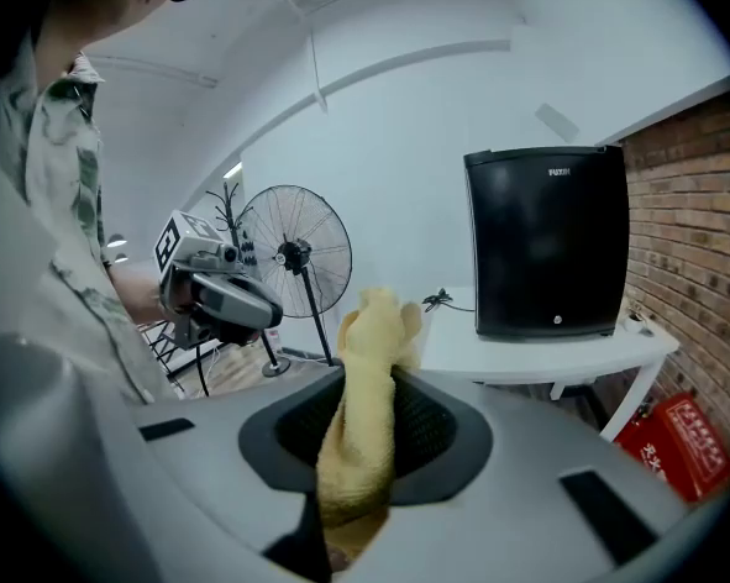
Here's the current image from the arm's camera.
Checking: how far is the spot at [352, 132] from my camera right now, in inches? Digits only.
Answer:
37.2
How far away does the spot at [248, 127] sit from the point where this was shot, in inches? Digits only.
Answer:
47.0
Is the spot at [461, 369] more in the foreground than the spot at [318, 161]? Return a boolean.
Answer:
True
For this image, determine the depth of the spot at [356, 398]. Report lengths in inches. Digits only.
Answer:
3.4
